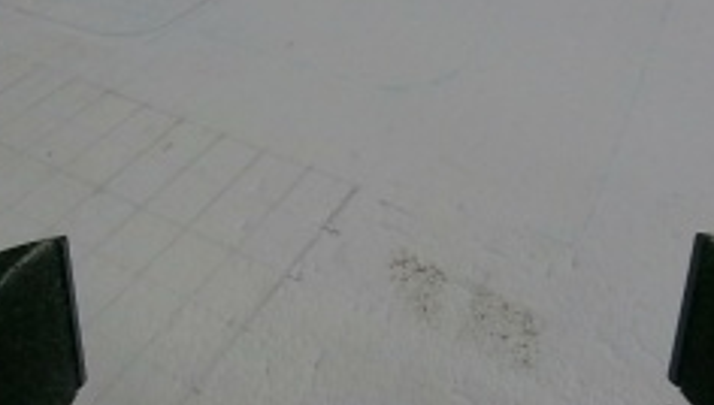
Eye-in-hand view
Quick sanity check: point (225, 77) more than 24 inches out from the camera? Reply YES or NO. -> NO
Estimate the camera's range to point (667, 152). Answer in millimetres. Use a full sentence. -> Seen from the camera, point (667, 152) lies at a depth of 259 millimetres.
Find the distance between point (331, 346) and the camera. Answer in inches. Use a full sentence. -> The estimated depth of point (331, 346) from the camera is 7.2 inches.
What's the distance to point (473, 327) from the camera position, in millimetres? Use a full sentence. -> The z-distance from the camera to point (473, 327) is 192 millimetres.
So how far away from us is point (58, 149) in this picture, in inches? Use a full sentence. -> The range from the camera to point (58, 149) is 9.5 inches.
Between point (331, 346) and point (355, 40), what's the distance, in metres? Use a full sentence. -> From point (331, 346) to point (355, 40) it is 0.170 metres.
